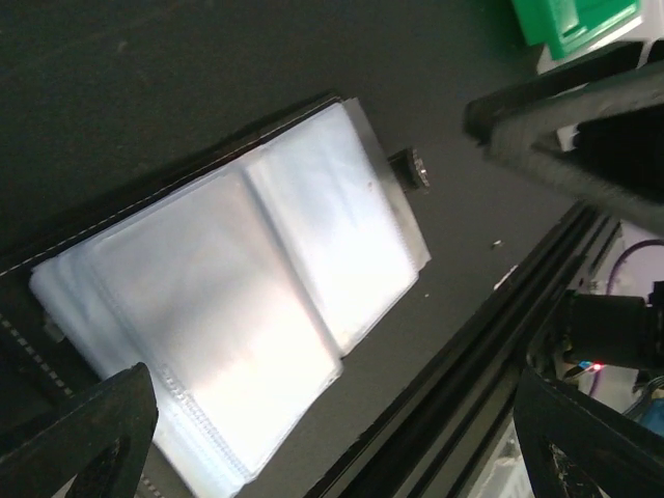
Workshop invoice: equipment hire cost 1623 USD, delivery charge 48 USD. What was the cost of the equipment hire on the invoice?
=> 1623 USD
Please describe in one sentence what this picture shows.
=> The picture shows translucent whitish plastic sheets with stitched edges lying on a dark surface, with dark gripper parts at the edges and a green object in the upper right corner.
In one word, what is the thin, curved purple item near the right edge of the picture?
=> Cable
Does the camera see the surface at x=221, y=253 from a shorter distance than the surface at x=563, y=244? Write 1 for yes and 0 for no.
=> 1
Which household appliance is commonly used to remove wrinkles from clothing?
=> A clothes iron
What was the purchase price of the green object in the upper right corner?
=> The price of that object cannot be determined from the photograph.
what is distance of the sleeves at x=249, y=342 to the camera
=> 0.141 meters
